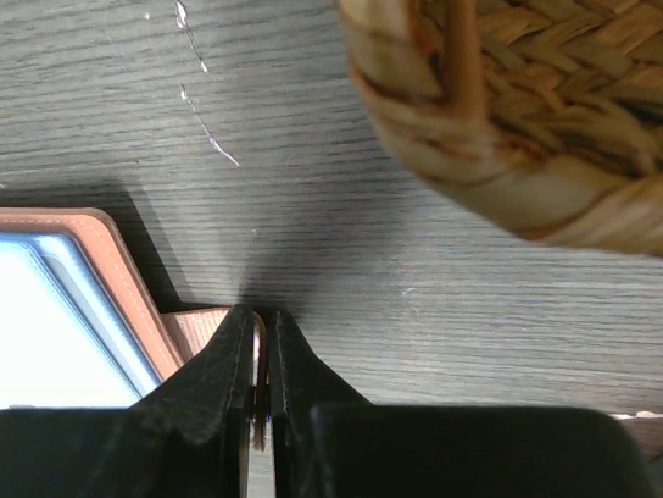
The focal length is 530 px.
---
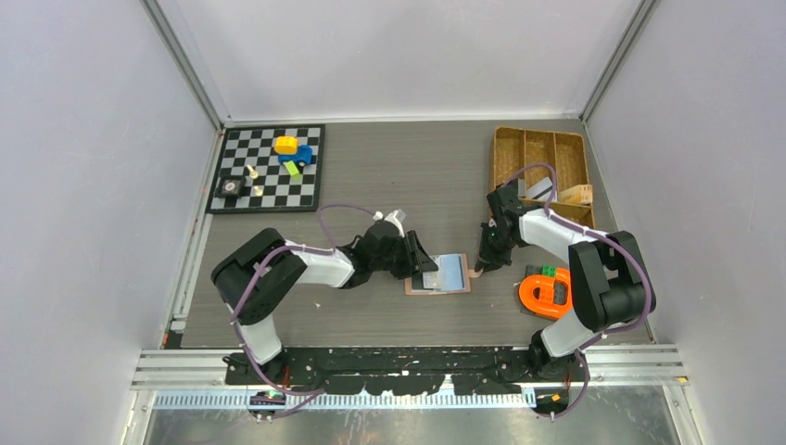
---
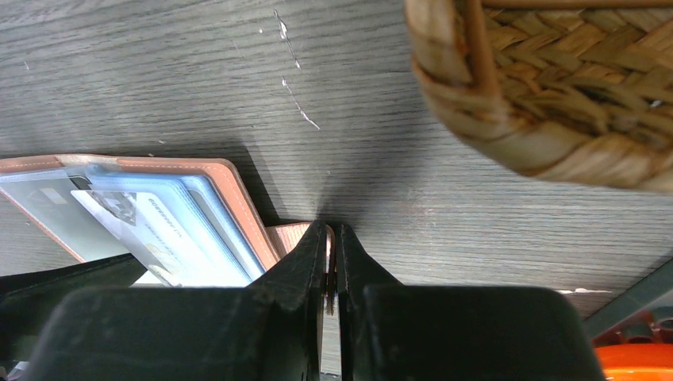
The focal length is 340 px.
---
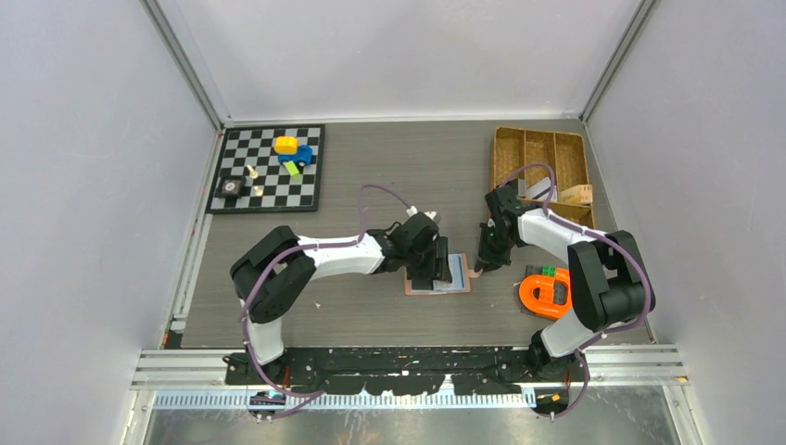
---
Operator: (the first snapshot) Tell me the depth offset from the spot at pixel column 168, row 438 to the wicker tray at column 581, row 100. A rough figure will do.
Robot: around 0.02 m
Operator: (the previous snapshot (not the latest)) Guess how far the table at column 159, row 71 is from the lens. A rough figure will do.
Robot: around 0.12 m
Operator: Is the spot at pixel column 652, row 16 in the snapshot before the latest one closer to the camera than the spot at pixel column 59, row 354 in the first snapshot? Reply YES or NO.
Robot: YES
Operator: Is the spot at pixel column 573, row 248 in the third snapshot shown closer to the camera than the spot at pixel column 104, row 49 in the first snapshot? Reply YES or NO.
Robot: NO
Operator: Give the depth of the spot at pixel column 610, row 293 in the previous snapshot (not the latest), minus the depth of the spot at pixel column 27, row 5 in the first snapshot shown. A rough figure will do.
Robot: 0.04 m
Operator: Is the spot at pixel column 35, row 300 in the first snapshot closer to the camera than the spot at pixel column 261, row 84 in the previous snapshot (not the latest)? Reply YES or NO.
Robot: NO
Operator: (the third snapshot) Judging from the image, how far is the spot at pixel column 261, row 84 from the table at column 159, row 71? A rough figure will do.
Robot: around 0.04 m
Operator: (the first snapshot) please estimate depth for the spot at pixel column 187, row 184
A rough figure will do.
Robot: around 0.12 m
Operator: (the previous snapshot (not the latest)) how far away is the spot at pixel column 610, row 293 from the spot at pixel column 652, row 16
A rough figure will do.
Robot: around 0.11 m
